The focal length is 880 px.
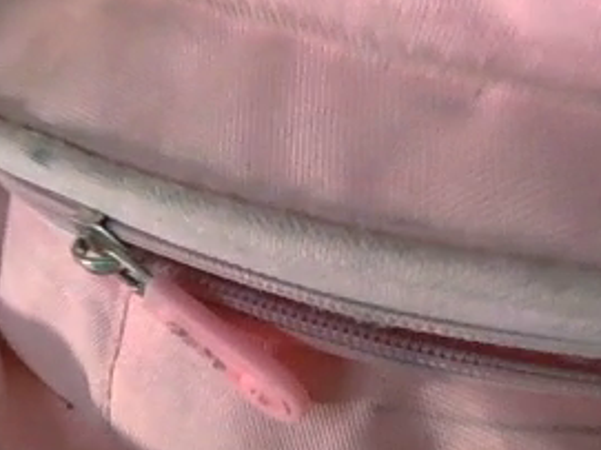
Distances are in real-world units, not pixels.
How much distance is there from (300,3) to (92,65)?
0.037 m

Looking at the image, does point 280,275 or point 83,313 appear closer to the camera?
point 280,275

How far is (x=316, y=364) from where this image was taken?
0.427 ft

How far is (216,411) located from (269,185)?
41mm

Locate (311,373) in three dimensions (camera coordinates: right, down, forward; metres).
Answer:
(0.002, 0.022, 0.130)

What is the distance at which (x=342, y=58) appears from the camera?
0.392 feet

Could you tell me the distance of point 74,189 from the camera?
5.12 inches

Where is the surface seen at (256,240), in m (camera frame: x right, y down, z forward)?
(-0.006, 0.002, 0.114)

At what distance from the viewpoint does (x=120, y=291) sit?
14.8cm

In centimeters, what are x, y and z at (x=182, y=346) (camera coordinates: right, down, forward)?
(-1.9, 2.0, 13.9)

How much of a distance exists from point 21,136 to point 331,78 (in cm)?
5.2

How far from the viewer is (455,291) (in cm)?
10.6

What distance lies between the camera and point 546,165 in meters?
0.107

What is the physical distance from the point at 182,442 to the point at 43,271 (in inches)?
1.79

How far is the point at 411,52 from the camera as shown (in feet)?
0.379

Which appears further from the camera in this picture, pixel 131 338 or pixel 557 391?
pixel 131 338

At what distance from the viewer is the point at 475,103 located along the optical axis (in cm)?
11.2

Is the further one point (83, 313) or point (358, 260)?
point (83, 313)

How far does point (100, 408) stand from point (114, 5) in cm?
6.8

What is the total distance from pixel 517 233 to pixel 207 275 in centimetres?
4.6

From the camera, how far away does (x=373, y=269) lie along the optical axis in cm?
10.9
